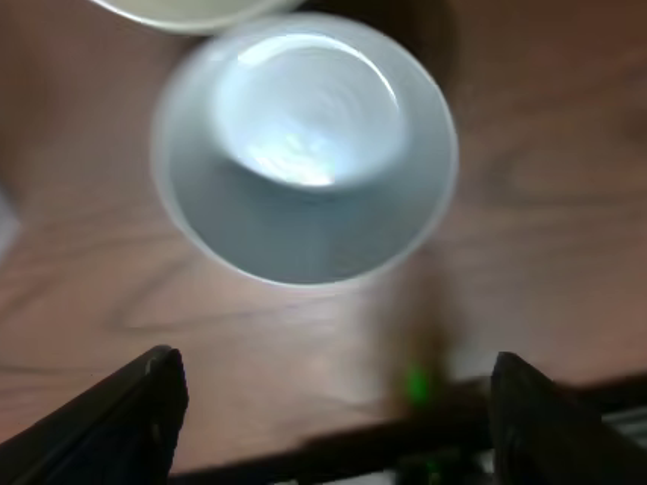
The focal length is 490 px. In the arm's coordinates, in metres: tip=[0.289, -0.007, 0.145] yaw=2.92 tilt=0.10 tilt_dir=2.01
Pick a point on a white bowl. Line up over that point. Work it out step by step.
White bowl: pixel (302, 82)
Spot straight below the gripper: (313, 122)
Error right in the picture ≈ -0.004 m
Error up in the picture ≈ 0.020 m
Picture right, in the arm's axes = (cos(yaw), sin(yaw)) = (cos(2.92), sin(2.92)) = (-0.976, 0.220)
Picture up, in the arm's axes = (-sin(yaw), cos(yaw)) = (-0.220, -0.976)
Move = error right × picture right + error up × picture up = -0.004 × (-0.976, 0.220) + 0.020 × (-0.220, -0.976) = (0.000, -0.020) m
Goal = tip + move = (0.289, -0.007) + (0.000, -0.020) = (0.289, -0.027) m
Length of the move = √(0.000² + (-0.020)²) = 0.02000 m
Lined up already (within 0.02 m)? 0.02000 ≥ 0.02, so no
